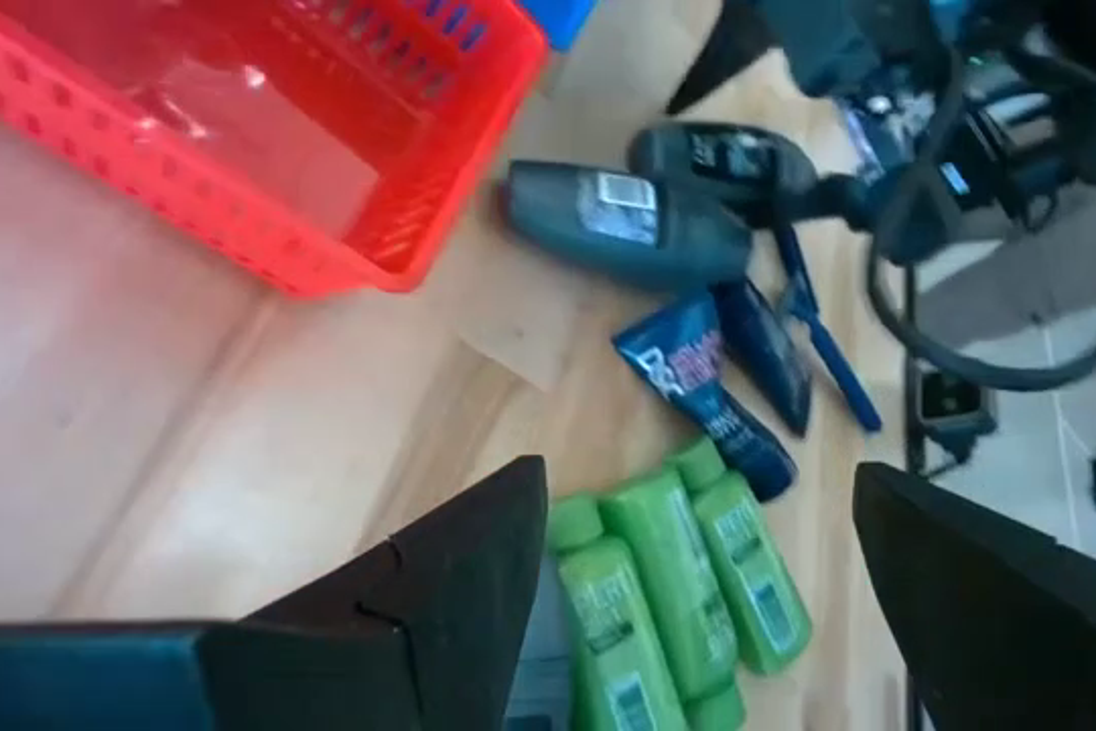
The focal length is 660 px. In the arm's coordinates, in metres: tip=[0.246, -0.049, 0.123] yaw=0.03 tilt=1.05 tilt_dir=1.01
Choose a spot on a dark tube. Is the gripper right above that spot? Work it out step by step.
Dark tube: pixel (695, 376)
Where the gripper would land: (383, 572)
Offset right in the picture ≈ 0.105 m
Offset up in the picture ≈ 0.087 m
Picture right, in the arm's axes = (cos(yaw), sin(yaw)) = (cos(0.03), sin(0.03)) = (1.000, 0.030)
Picture up, in the arm's axes = (-sin(yaw), cos(yaw)) = (-0.030, 1.000)
Move = offset right × picture right + offset up × picture up = 0.105 × (1.000, 0.030) + 0.087 × (-0.030, 1.000) = (0.102, 0.090) m
Goal = tip + move = (0.246, -0.049) + (0.102, 0.090) = (0.348, 0.041) m
Distance to move = √(0.102² + 0.090²) = 0.136 m
Lined up (within 0.02 m)? 0.136 ≥ 0.02, so no
